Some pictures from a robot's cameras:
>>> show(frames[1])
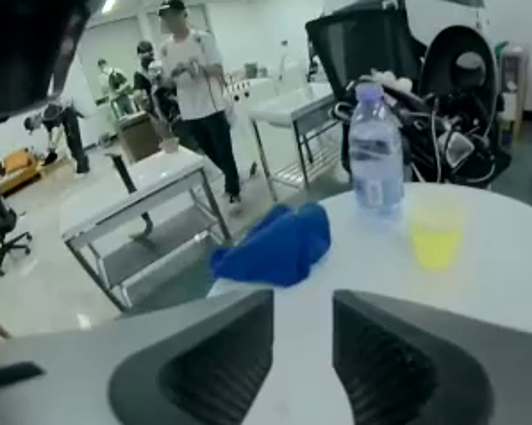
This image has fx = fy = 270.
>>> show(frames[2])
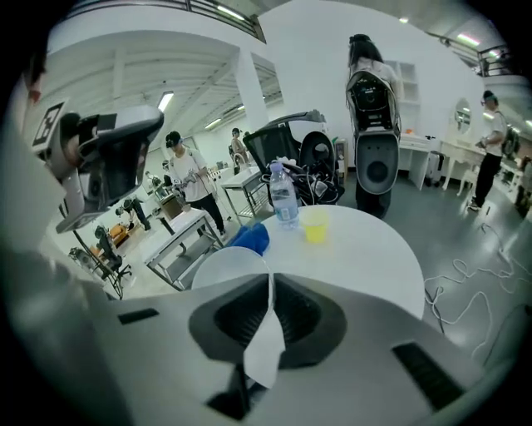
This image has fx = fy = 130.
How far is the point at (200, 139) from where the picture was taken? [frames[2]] 4.633 m
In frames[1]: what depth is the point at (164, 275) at 1.516 m
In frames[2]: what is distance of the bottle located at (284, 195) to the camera 0.320 m
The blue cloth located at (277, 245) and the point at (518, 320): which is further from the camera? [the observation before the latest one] the blue cloth located at (277, 245)
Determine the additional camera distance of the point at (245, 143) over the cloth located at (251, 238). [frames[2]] 0.527 m
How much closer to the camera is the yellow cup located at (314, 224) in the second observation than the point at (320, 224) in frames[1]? 0.070 m
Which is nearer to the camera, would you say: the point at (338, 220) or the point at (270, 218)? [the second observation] the point at (338, 220)
